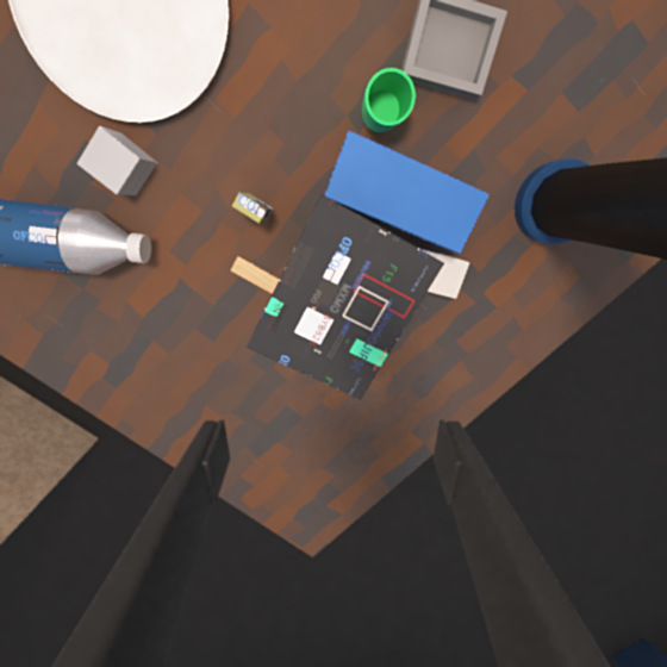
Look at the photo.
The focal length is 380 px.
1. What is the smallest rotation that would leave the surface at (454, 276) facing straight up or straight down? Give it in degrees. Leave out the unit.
0
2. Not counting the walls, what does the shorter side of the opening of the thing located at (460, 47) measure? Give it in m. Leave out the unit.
0.055
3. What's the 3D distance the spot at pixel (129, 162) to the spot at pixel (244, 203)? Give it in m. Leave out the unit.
0.119
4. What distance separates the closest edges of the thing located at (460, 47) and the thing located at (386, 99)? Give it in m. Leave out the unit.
0.013
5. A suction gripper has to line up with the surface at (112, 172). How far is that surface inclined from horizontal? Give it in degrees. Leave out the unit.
0
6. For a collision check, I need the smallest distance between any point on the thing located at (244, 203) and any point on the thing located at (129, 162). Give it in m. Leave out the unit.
0.099
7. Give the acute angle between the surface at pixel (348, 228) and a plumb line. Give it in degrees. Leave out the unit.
90
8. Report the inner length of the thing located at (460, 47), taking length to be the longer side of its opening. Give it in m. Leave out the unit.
0.066
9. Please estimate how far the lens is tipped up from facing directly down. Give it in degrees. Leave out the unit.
19
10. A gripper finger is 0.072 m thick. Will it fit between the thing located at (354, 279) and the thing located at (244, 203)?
No
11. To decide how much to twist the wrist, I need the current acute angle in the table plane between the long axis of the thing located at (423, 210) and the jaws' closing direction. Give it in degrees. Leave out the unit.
22
